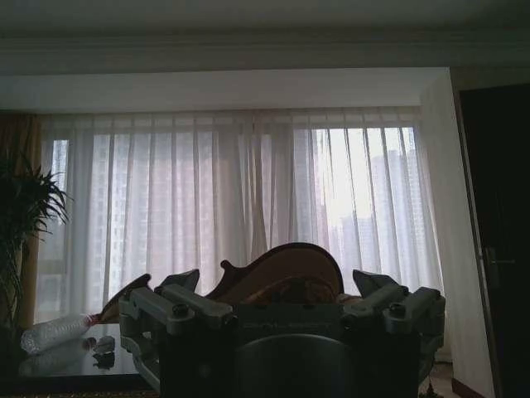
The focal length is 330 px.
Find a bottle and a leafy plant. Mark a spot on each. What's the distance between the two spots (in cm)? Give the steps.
Bottle: at (45, 335), depth ≈ 71.7 cm
Leafy plant: at (31, 199), depth ≈ 215.3 cm
Gap in the image plane ≈ 110.0 cm
Depth gap = 215.3 - 71.7 = 143.6 cm
Straight-line distance = √(gap in the image plane² + depth gap²) = √(110.0² + 143.6²) = 180.9 cm
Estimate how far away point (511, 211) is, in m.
1.89
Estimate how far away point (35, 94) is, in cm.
240.9
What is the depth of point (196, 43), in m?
2.14
